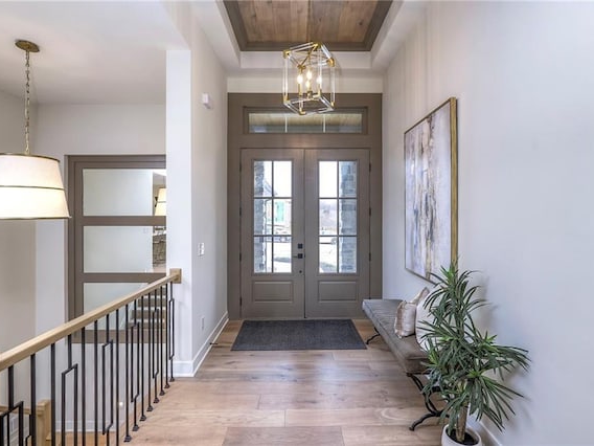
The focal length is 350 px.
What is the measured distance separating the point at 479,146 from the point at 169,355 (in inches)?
115

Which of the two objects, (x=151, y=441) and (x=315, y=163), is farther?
(x=315, y=163)

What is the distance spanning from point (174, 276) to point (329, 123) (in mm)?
3003

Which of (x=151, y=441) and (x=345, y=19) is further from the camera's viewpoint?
(x=345, y=19)

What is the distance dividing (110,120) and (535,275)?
16.2 ft

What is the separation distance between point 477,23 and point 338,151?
2709 millimetres

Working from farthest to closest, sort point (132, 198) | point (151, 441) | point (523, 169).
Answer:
1. point (132, 198)
2. point (151, 441)
3. point (523, 169)

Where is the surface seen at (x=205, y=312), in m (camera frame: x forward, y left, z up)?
(3.60, 0.93, -0.92)

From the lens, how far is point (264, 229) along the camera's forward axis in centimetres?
481

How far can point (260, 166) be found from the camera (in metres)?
4.80

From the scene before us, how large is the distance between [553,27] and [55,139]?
5295 millimetres

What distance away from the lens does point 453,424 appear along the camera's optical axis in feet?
5.78

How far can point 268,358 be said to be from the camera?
3444mm

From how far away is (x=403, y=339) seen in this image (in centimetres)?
261

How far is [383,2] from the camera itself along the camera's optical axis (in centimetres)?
346

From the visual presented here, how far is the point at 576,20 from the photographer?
1383 millimetres

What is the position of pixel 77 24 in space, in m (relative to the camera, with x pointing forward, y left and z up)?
(2.68, 1.65, 1.50)

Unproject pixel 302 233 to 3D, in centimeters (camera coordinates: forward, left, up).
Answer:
(478, -8, -15)

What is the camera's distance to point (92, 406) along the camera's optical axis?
4586 mm

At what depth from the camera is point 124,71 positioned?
3579mm

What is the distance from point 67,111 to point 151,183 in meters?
1.42

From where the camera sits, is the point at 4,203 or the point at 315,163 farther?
the point at 315,163

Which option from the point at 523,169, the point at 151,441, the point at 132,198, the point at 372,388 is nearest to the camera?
the point at 523,169
